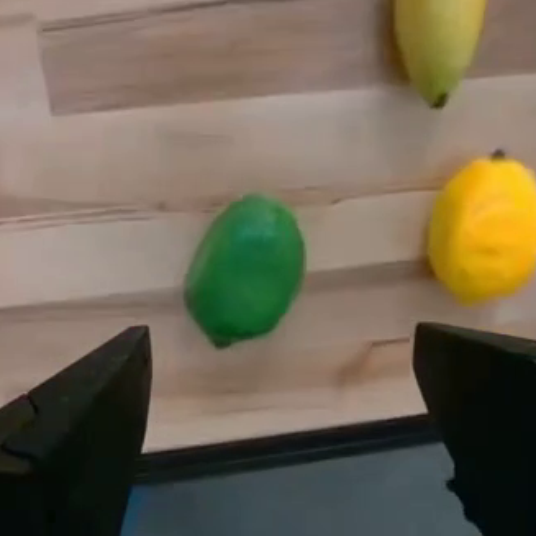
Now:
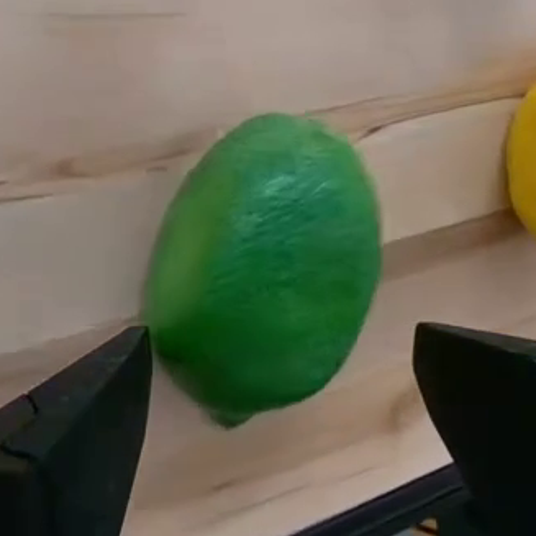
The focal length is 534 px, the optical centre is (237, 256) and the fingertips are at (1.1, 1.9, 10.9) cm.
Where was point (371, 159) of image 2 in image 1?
[332, 218]
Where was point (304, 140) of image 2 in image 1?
[265, 211]
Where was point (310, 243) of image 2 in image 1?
[260, 258]
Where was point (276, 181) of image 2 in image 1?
[247, 229]
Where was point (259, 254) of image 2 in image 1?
[235, 262]
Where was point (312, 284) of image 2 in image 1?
[259, 277]
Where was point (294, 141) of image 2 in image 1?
[259, 211]
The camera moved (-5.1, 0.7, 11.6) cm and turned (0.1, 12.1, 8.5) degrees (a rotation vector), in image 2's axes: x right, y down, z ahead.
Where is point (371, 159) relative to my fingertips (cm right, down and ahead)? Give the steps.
Same point in image 1: (332, 218)
Lens distortion: small
Without the rotation = (332, 218) rotated by (-0.1, -12.1, -8.5) degrees = (212, 214)
Parallax in x = 212 - 371 = -159 px
Pixels from centre = 212 - 237 = -25 px
Depth = (focal length × move right - pixels from centre × move ahead) / parallax = (534 × (-5.1) - (-25) × 11.6) / (-159) = (-2723.4 - (-290)) / (-159) = -2433.4 / (-159) = 15.3 cm
Right of the camera = (x - centre x) × depth / focal length = (371 - 237) × 15.3 / 534 = 3.8 cm
Down from the camera = (y - centre y) × depth / focal length = (159 - 256) × 15.3 / 534 = -2.8 cm
From the fingertips = (right, down, depth) - fingertips = (3.8, -2.8, 15.3) - (1.1, 1.9, 10.9) = (2.7, -4.7, 4.4) cm
Would the fingertips close on that exact spot? no
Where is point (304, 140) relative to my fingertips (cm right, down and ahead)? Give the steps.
Same point in image 1: (265, 211)
Lens distortion: small
Without the rotation = (265, 211) rotated by (-0.1, -12.1, -8.5) degrees = (145, 216)
Parallax in x = 145 - 304 = -159 px
Pixels from centre = 145 - 237 = -92 px
Depth = (focal length × move right - pixels from centre × move ahead) / parallax = (534 × (-5.1) - (-92) × 11.6) / (-159) = (-2723.4 - (-1067.2)) / (-159) = -1656.2 / (-159) = 10.4 cm
Right of the camera = (x - centre x) × depth / focal length = (304 - 237) × 10.4 / 534 = 1.3 cm
Down from the camera = (y - centre y) × depth / focal length = (140 - 256) × 10.4 / 534 = -2.3 cm
From the fingertips = (right, down, depth) - fingertips = (1.3, -2.3, 10.4) - (1.1, 1.9, 10.9) = (0.2, -4.2, -0.5) cm
Would the fingertips close on that exact spot? no
